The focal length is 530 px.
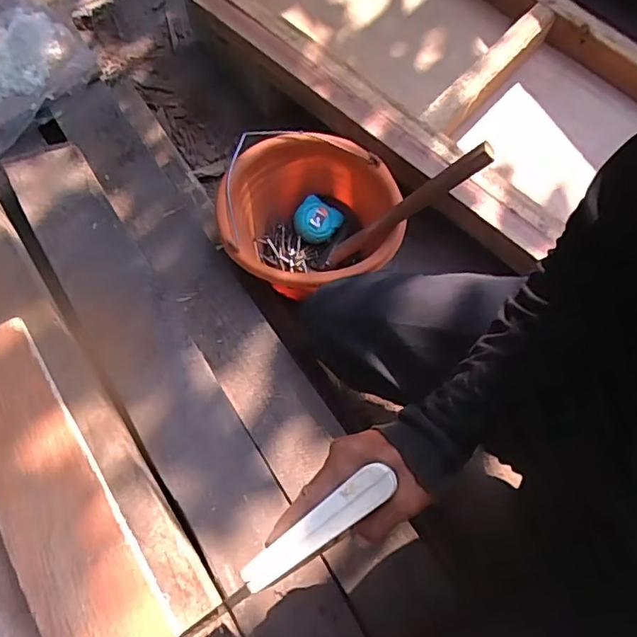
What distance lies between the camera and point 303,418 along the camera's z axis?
0.657 m

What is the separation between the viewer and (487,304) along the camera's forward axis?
561 mm

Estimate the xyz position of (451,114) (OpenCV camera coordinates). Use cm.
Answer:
(20.9, -31.8, 84.3)

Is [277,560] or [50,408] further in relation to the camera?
[50,408]

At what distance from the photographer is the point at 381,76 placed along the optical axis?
901mm

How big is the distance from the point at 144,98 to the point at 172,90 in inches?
2.18

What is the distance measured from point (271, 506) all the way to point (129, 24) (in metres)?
1.054

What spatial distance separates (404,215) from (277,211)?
0.227 meters

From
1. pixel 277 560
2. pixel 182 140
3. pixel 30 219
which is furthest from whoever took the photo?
pixel 182 140

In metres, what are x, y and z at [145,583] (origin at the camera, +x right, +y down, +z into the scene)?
(-0.154, 0.236, 0.464)

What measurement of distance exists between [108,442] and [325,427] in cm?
25.3

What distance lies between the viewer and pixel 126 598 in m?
0.460

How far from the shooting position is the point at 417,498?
0.383 metres

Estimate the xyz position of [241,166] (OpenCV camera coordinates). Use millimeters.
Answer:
(-110, -216, 771)

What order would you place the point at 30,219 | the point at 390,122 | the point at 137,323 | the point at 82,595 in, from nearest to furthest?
the point at 82,595 < the point at 137,323 < the point at 30,219 < the point at 390,122

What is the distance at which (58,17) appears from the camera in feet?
3.037

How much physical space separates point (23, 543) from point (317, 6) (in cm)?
93.0

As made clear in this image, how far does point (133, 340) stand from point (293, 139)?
0.369 meters

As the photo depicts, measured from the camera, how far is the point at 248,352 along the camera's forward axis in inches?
27.44

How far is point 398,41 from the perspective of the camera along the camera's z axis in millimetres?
941

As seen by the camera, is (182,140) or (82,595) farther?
(182,140)

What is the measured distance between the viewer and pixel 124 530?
485 millimetres

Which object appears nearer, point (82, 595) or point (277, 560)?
point (277, 560)
